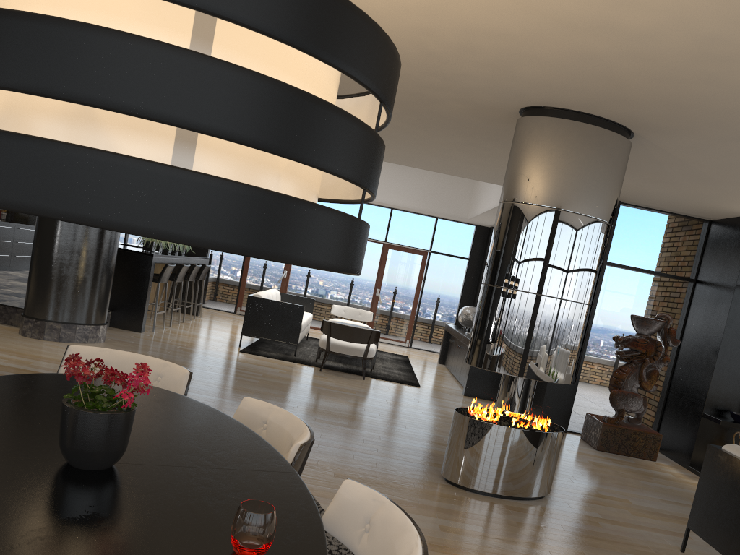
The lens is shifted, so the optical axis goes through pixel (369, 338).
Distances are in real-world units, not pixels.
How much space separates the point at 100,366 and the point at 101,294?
5938 millimetres

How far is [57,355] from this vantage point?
6.32 meters

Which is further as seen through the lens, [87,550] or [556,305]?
[556,305]

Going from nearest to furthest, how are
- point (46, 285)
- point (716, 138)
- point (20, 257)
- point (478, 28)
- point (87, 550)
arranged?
point (87, 550)
point (478, 28)
point (716, 138)
point (46, 285)
point (20, 257)

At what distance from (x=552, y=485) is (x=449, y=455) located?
109 centimetres

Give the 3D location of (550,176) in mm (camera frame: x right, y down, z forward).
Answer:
(1224, -1099, 4331)

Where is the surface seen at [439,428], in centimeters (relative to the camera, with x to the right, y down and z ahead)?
(71, 91, 645)

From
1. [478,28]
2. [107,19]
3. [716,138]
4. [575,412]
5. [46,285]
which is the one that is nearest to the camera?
[107,19]

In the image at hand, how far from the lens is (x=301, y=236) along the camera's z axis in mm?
633

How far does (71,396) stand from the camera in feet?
5.45

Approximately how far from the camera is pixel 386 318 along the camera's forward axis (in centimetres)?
1314

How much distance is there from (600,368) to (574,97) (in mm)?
4248

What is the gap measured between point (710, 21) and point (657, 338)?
4876 millimetres

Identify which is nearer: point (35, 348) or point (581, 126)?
point (581, 126)

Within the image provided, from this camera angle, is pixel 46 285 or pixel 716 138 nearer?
pixel 716 138

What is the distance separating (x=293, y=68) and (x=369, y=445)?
478 cm

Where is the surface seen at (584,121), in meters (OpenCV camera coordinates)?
(1.45, -1.47, 4.31)

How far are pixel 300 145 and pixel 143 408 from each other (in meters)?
1.94

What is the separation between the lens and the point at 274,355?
8735mm

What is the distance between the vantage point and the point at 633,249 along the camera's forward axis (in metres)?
7.39

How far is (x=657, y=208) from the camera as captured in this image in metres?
7.30

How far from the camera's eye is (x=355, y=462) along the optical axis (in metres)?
4.78

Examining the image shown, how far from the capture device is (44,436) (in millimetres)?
1861
